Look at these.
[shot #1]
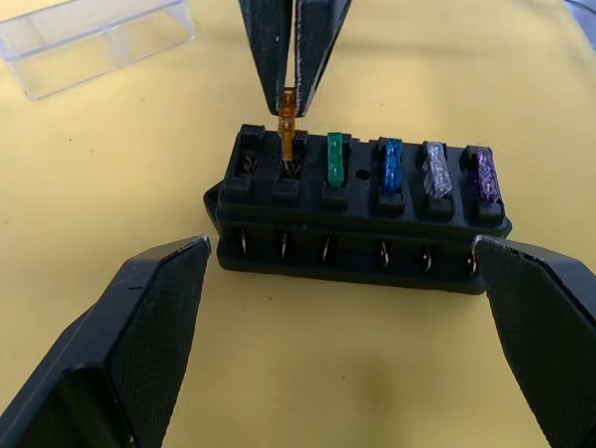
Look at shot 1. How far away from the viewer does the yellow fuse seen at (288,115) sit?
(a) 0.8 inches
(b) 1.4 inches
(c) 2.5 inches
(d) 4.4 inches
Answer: d
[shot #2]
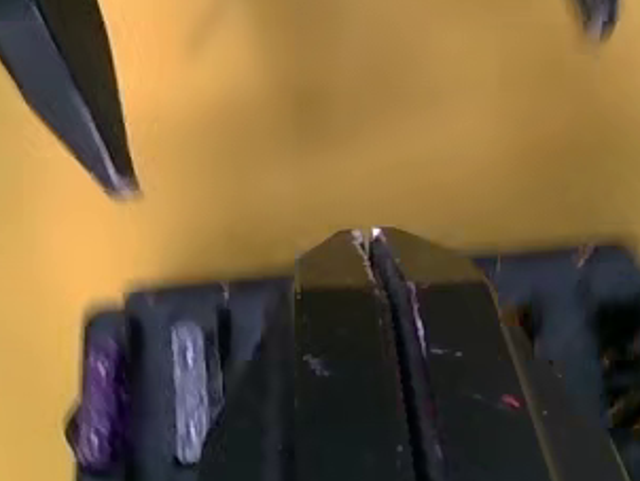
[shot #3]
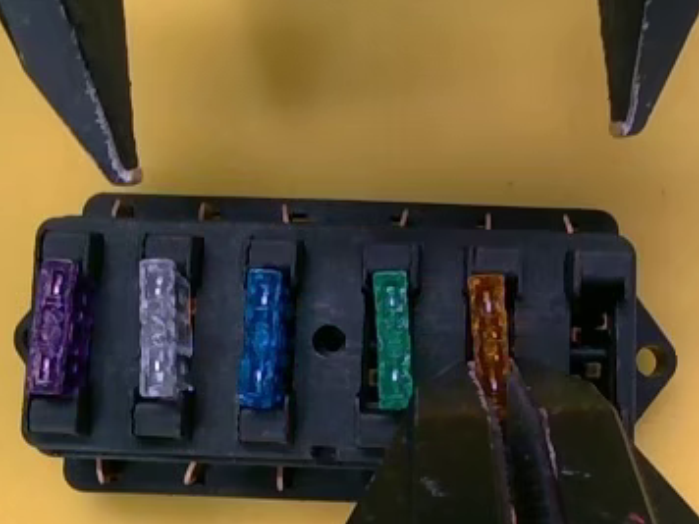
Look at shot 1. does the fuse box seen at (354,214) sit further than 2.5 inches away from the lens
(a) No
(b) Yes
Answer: b
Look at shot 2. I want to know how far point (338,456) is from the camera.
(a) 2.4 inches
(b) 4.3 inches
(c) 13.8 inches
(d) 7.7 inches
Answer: a
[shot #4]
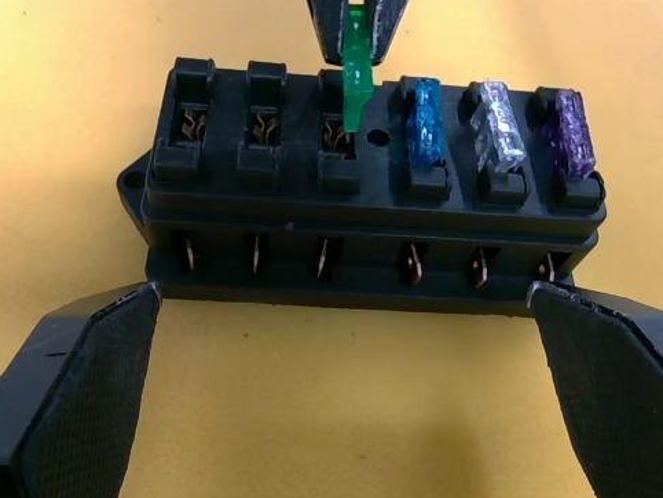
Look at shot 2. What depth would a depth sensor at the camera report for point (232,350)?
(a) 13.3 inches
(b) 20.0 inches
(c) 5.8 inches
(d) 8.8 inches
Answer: c
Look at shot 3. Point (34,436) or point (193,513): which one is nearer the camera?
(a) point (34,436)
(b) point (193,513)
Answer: a
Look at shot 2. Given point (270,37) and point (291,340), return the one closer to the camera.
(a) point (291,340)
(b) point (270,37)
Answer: a
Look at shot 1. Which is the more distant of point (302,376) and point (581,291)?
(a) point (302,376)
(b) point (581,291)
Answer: a
